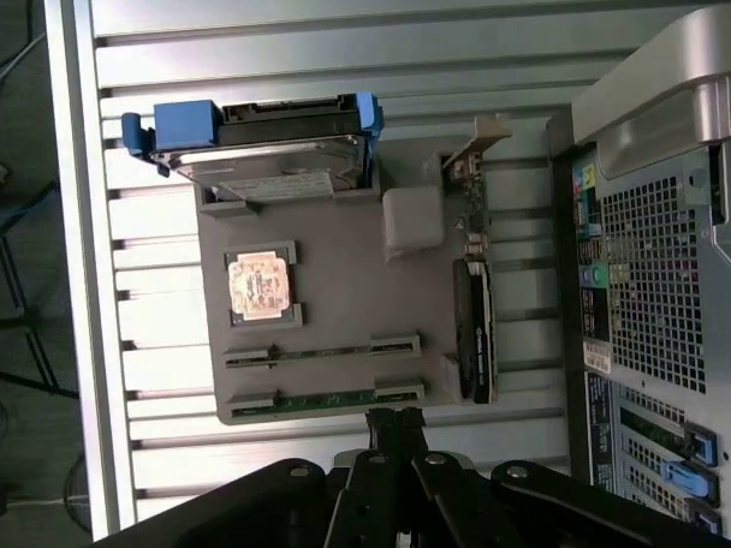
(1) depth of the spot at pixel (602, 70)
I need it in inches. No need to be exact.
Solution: approx. 15 inches
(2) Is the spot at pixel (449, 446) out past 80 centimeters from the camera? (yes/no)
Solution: no
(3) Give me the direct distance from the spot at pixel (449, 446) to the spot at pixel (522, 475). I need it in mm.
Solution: approx. 290 millimeters
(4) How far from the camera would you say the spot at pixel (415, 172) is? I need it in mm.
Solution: approx. 365 millimeters
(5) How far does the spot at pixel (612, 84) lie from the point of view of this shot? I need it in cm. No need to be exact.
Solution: approx. 27 centimeters
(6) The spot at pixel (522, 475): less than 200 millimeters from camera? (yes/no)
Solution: yes
